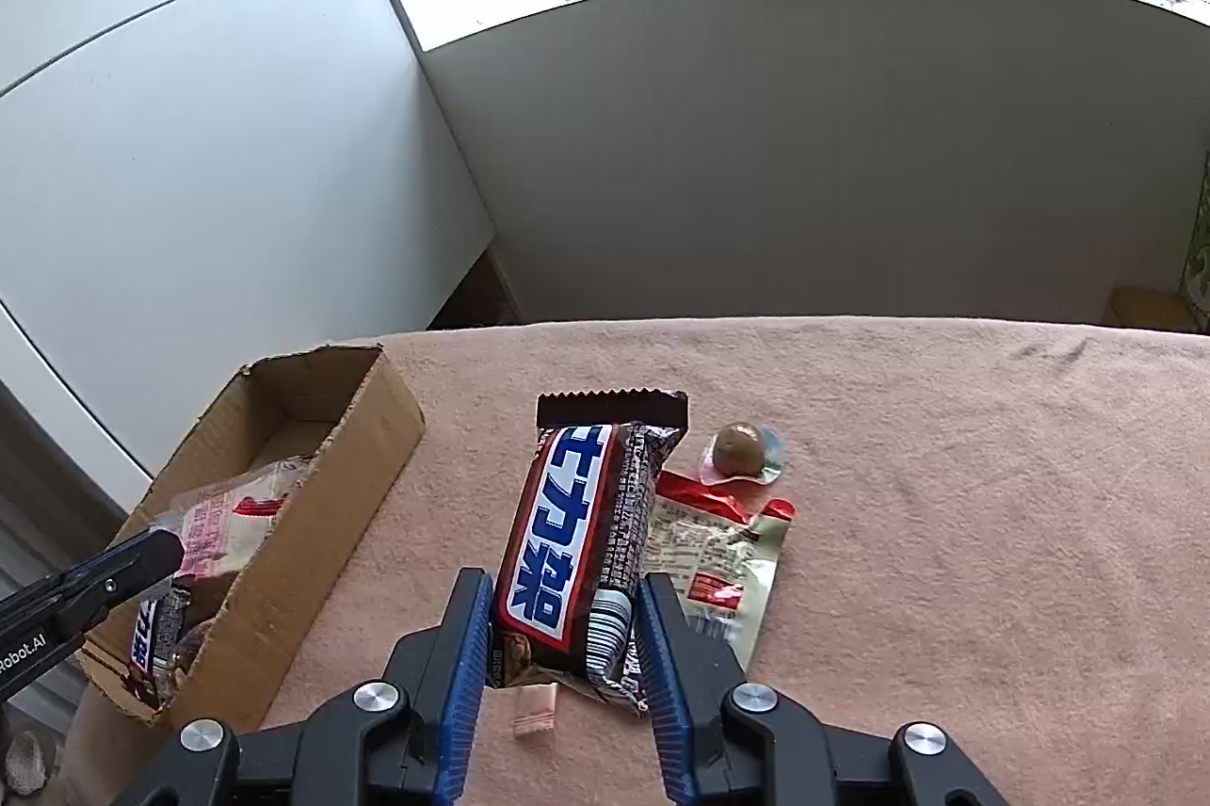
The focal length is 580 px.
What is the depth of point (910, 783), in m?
0.054
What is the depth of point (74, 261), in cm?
32.3
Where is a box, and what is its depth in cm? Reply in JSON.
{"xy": [326, 399], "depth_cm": 40.1}
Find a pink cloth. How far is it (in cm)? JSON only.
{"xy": [1048, 543], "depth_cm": 18.2}
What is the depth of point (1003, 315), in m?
0.640
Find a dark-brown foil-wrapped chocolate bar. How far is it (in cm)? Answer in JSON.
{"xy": [566, 586], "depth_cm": 10.6}
